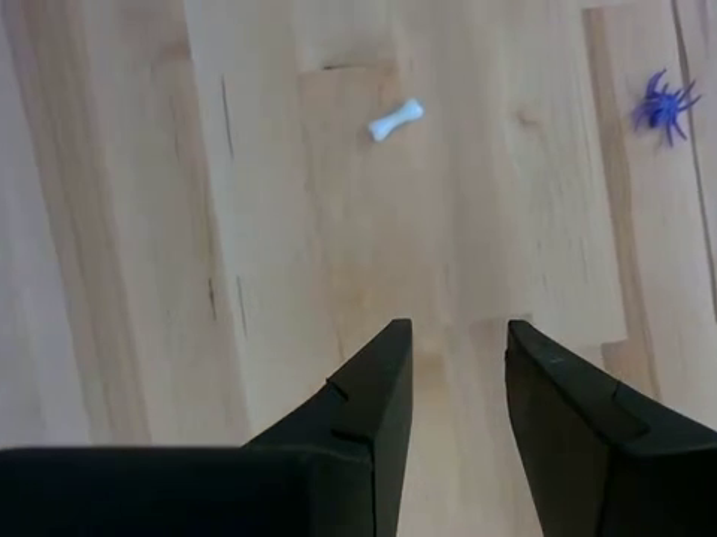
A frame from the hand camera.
(1) To crop the white bone out of this picture while leaving the purple spider in, which edge, right or left, should the crop come from?
Solution: left
(2) If a laser pointer's dot moved from the purple spider to the white bone on a screen displaying this picture, would it travel right or left?
Solution: left
